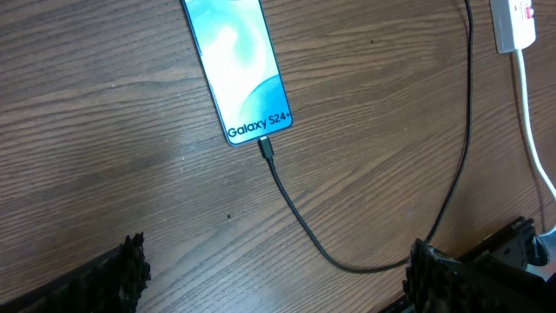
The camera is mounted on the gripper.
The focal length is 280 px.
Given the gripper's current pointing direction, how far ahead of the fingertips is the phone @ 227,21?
That'd be 232 mm.
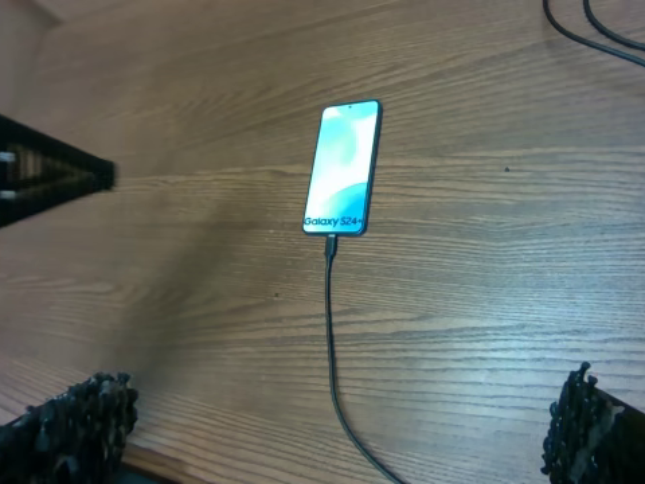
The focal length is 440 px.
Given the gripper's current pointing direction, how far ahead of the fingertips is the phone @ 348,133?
That'd be 427 mm.
